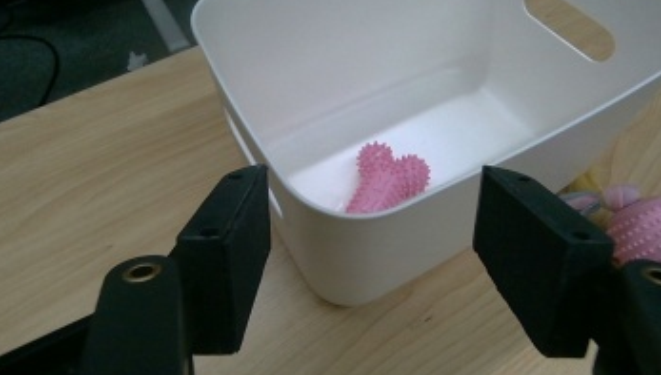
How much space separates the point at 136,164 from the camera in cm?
35.0

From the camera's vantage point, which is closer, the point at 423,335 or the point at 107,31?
the point at 423,335

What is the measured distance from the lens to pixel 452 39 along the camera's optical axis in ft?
1.23

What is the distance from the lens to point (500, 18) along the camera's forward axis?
0.34 metres

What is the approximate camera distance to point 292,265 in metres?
0.30

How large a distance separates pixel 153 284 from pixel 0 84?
1621 mm

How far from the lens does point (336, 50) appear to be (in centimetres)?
32.4

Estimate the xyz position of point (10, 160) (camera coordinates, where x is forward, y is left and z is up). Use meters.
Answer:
(0.350, 0.271, 0.023)

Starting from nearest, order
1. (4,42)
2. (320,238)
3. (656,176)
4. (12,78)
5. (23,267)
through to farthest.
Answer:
(320,238), (23,267), (656,176), (12,78), (4,42)

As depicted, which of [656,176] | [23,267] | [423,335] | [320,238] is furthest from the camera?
[656,176]

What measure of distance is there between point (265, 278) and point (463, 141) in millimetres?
204

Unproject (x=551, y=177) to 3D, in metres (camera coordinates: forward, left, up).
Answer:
(0.258, -0.139, 0.006)

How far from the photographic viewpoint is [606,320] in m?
0.07

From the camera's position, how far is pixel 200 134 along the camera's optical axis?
368mm

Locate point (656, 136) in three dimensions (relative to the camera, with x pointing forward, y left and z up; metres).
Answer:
(0.372, -0.298, 0.047)

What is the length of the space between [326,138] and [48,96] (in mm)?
1279

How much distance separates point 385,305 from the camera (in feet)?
0.95

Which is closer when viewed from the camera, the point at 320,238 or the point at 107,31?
the point at 320,238

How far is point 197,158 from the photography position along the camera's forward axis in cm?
35.3

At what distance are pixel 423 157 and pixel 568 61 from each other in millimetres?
131

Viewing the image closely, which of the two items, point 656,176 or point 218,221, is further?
point 656,176

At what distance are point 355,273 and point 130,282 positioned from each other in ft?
0.53

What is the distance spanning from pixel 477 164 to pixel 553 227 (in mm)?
289
